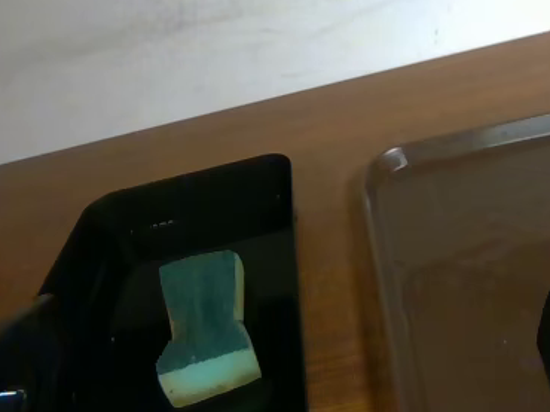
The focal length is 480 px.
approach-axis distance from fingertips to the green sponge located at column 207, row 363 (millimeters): 114
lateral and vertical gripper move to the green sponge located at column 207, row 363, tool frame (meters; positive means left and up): (0.053, -0.150)
